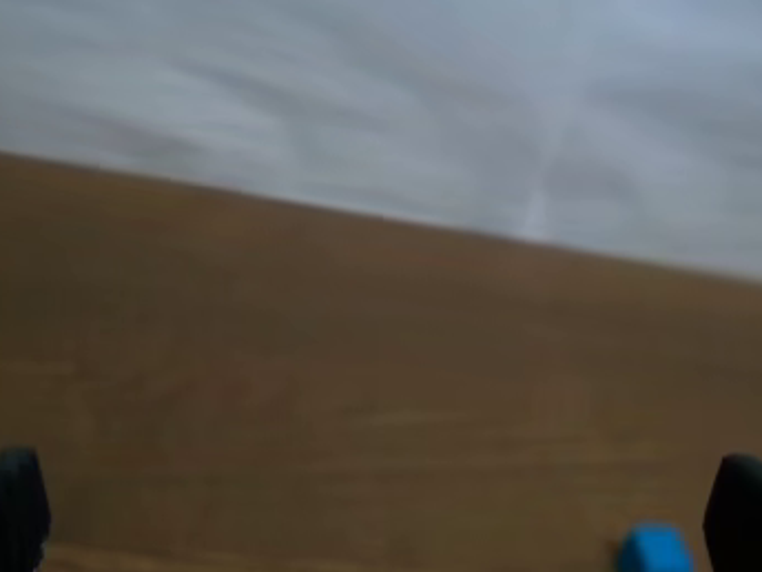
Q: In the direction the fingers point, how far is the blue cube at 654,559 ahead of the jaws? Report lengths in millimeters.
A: approximately 199 millimeters
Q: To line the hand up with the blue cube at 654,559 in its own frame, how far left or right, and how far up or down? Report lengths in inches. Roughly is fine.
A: right: 5 inches, then down: 10 inches
